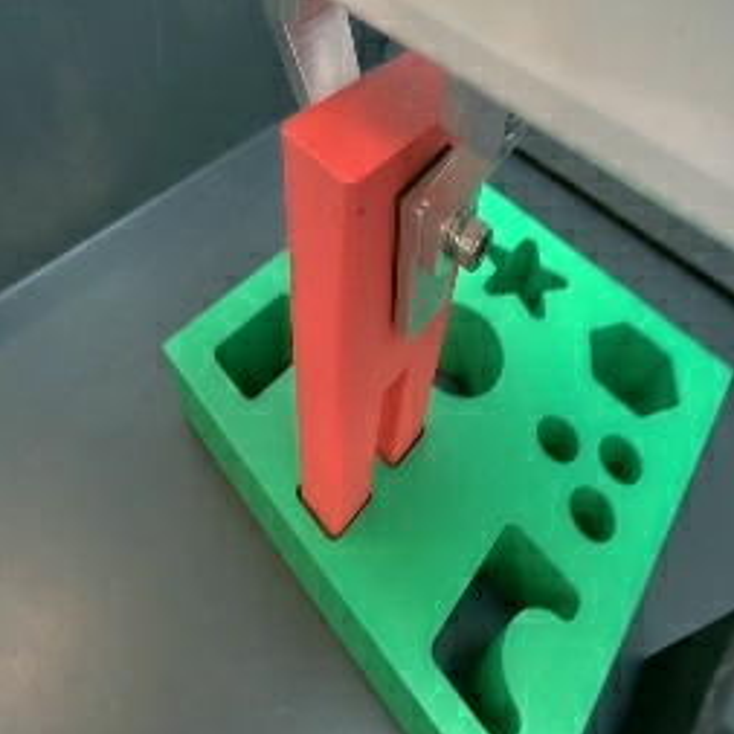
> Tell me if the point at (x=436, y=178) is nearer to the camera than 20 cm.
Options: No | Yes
Yes
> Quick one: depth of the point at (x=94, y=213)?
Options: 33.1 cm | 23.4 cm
33.1 cm
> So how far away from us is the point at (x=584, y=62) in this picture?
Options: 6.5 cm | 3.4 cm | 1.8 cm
6.5 cm
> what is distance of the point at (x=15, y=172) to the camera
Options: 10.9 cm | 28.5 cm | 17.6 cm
28.5 cm
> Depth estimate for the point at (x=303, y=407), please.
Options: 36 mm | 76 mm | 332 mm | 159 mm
159 mm
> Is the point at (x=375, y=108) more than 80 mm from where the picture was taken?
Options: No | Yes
Yes
